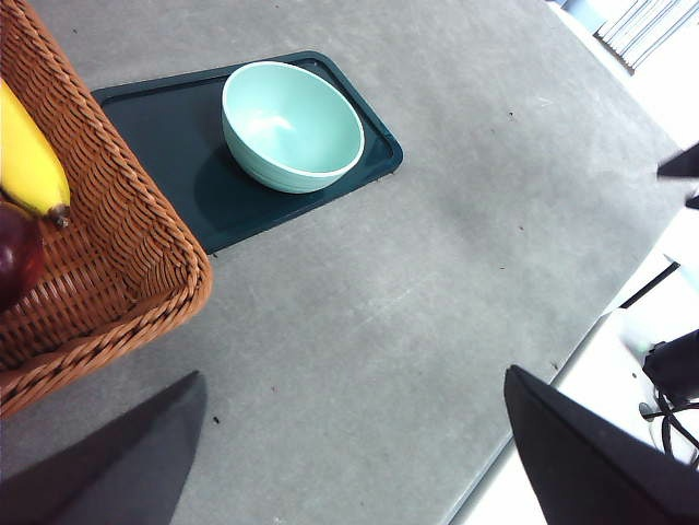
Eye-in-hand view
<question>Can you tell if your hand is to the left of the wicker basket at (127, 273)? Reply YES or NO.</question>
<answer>NO.</answer>
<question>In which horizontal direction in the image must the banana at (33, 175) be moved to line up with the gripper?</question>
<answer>Right.</answer>
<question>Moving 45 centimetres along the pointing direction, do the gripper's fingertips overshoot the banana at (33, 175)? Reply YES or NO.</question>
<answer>YES.</answer>
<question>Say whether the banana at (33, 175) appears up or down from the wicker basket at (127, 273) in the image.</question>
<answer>Up.</answer>
